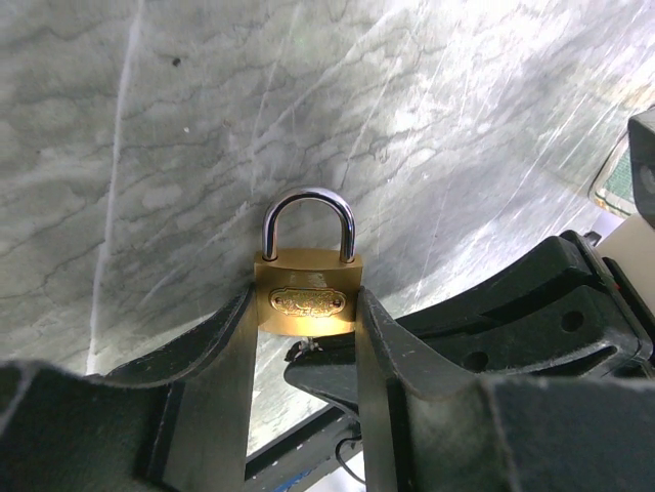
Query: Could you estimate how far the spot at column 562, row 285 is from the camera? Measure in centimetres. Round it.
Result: 14
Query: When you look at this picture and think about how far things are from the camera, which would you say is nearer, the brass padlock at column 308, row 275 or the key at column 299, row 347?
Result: brass padlock
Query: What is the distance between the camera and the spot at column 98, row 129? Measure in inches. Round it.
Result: 3
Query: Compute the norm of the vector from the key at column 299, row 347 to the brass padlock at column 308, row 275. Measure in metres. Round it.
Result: 0.05
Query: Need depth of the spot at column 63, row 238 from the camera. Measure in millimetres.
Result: 96
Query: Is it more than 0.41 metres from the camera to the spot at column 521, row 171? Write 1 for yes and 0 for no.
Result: 0
